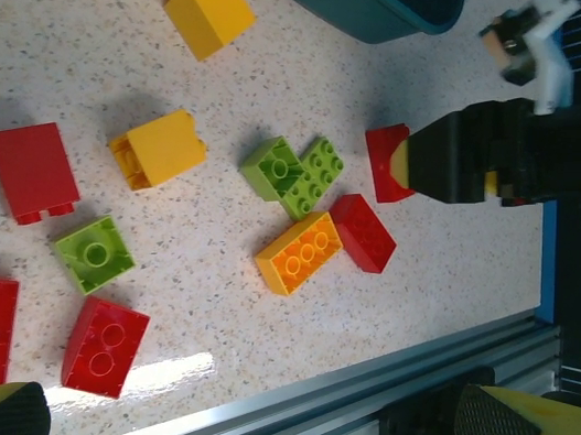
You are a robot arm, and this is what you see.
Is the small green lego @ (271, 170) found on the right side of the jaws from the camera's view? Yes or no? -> Yes
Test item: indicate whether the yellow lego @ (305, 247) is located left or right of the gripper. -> Right
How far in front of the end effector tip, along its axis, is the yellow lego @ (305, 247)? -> 212 millimeters
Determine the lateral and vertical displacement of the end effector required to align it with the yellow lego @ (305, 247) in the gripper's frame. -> Right 38 millimeters and down 68 millimeters
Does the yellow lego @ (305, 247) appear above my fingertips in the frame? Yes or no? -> Yes
